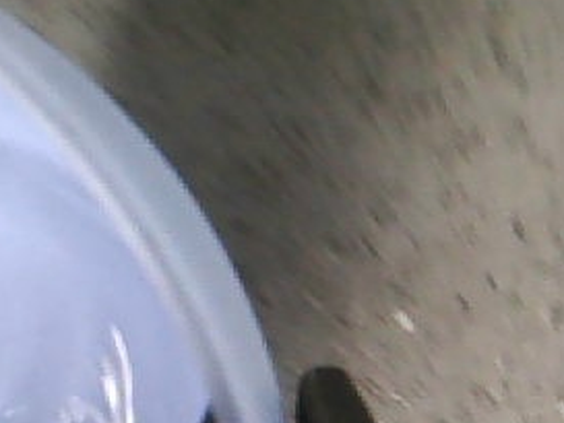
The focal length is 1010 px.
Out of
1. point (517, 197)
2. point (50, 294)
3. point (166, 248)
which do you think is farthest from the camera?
point (517, 197)

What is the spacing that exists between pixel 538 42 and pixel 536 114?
0.01 metres

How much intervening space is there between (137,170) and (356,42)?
8.5 centimetres

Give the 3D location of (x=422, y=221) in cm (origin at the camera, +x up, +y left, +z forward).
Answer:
(-0.2, -2.9, 20.9)

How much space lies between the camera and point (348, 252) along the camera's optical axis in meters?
0.21

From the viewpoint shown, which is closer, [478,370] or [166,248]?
[166,248]

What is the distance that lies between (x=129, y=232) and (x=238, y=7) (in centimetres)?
9.3

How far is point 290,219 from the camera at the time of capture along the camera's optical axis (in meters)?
0.21

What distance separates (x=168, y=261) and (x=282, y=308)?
89 millimetres

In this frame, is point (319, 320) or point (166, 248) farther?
point (319, 320)

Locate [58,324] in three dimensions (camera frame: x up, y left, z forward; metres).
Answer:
(-0.017, 0.033, 0.153)

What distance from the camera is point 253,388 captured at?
4.32 inches

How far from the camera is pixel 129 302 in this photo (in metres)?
0.15

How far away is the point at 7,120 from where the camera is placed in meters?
0.15

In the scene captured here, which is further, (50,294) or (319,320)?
(319,320)

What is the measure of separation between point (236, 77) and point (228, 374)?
0.11 metres

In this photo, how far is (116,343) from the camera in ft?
0.49

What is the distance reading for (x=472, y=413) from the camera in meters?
0.21

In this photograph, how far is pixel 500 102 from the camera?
20.5 cm

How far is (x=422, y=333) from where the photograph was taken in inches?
8.30

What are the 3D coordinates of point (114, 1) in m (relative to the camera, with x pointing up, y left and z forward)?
(0.046, 0.036, 0.217)

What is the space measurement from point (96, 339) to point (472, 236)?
8.8cm

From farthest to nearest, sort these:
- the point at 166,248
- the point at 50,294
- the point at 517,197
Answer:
1. the point at 517,197
2. the point at 50,294
3. the point at 166,248
